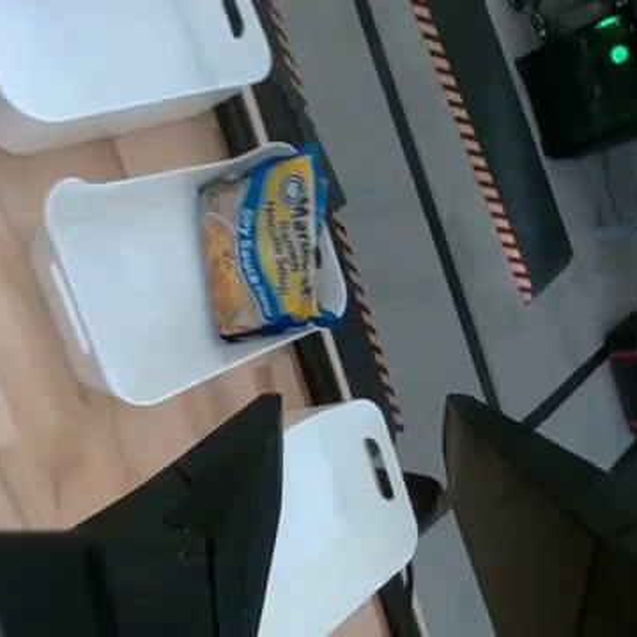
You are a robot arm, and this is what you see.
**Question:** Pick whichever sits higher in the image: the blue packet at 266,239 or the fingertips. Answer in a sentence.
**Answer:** The blue packet at 266,239 is higher in the image.

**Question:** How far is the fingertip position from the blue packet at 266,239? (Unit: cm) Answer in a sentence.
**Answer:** Measured at the fingertips, my distance to the blue packet at 266,239 is 31 cm.

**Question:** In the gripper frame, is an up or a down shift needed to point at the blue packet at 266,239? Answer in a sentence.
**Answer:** To aim directly at the blue packet at 266,239, the end effector must shift, in its own frame, down.

